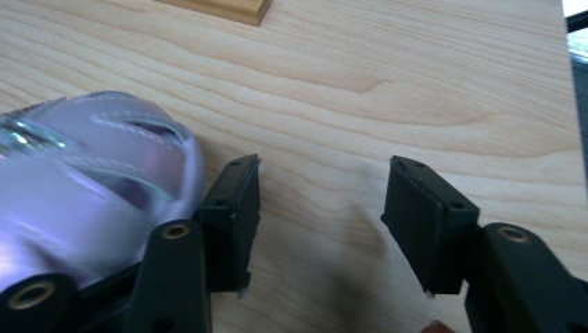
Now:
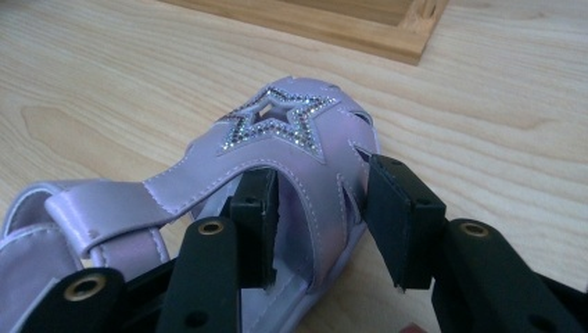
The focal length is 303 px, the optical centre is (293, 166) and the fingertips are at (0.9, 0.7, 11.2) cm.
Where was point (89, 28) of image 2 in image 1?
out of view
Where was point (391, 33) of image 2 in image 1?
out of view
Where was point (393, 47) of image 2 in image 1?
[229, 6]
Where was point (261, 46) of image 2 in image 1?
[71, 7]
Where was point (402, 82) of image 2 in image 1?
[240, 46]
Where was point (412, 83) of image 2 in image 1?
[251, 47]
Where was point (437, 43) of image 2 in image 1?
[282, 0]
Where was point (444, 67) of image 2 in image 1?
[287, 27]
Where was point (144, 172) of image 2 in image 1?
out of view
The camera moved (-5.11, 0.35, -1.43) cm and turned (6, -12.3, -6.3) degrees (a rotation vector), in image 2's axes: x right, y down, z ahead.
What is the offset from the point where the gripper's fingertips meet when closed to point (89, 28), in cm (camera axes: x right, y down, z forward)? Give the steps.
Match in image 1: out of view, so can't triangulate
Estimated depth ≈ 24.1 cm
Right of the camera ≈ -16.4 cm
Down from the camera ≈ -11.1 cm
Offset = (right, down, depth) − fingertips = (-16.4, -11.1, 24.1) − (0.9, 0.7, 11.2) = (-17.3, -11.8, 12.9) cm
Would the fingertips close on that exact spot? no
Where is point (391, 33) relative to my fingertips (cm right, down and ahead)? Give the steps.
Match in image 1: out of view, so can't triangulate
Estimated depth ≈ 18.8 cm
Right of the camera = (x − centre x) × depth ÷ focal length = (391 − 293) × 18.8 ÷ 303 = 6.1 cm
Down from the camera = (y − centre y) × depth ÷ focal length = (33 − 166) × 18.8 ÷ 303 = -8.3 cm
Offset = (right, down, depth) − fingertips = (6.1, -8.3, 18.8) − (0.9, 0.7, 11.2) = (5.2, -9.0, 7.6) cm
Would the fingertips close on that exact spot? no
